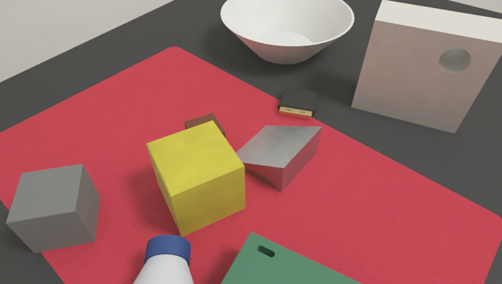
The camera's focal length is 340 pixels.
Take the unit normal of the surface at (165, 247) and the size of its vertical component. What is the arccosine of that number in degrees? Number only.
4
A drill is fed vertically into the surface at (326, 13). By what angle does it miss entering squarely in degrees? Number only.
50
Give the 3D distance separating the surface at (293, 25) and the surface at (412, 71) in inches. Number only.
8.3
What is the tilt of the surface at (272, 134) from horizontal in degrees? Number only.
29
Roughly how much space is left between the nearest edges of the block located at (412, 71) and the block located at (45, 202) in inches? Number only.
10.5
